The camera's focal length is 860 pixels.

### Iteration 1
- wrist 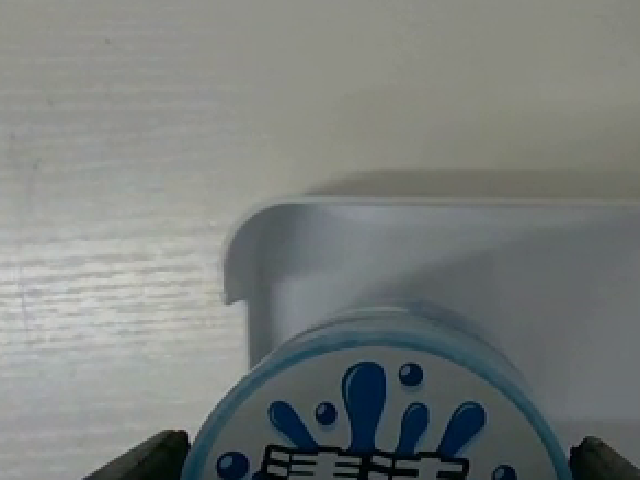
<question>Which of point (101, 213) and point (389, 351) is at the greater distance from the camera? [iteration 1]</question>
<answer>point (101, 213)</answer>

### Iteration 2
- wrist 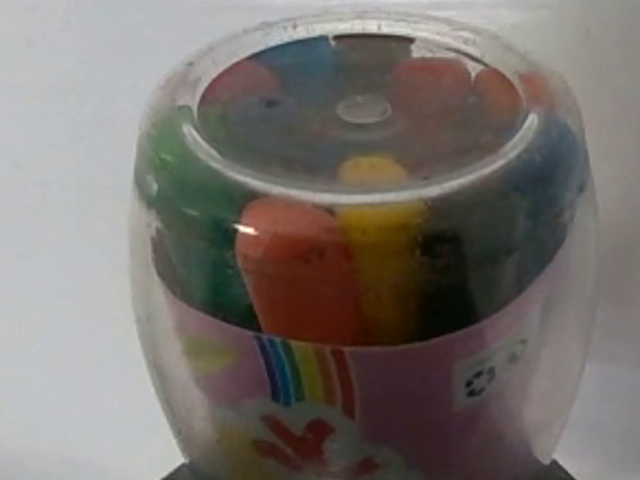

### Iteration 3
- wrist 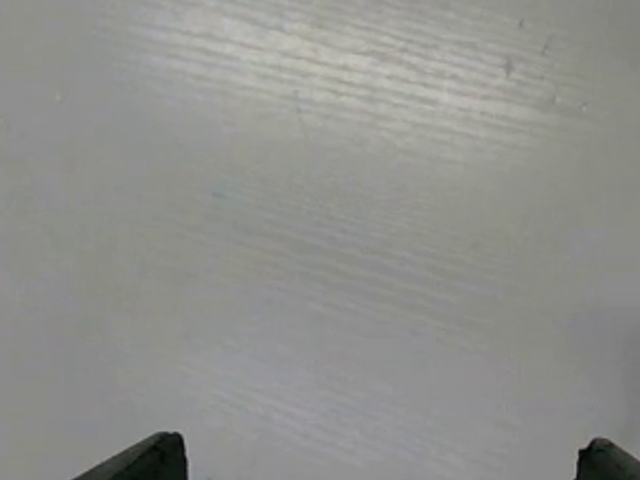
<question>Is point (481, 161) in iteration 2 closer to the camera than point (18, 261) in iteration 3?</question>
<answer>yes</answer>
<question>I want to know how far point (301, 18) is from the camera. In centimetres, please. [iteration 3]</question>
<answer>31.5 centimeters</answer>
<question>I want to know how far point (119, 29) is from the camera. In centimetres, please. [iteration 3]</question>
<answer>34.7 centimeters</answer>
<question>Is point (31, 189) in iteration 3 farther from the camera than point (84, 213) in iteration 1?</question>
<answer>yes</answer>
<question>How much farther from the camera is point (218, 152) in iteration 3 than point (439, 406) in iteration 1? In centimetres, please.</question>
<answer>21.3 centimeters</answer>
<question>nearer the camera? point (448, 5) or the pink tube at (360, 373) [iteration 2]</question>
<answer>the pink tube at (360, 373)</answer>
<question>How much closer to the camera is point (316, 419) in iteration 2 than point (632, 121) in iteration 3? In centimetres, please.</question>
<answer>17.8 centimeters</answer>
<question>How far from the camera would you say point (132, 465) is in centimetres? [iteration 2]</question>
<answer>29.3 centimeters</answer>
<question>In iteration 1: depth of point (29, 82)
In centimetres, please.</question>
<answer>23.3 centimeters</answer>
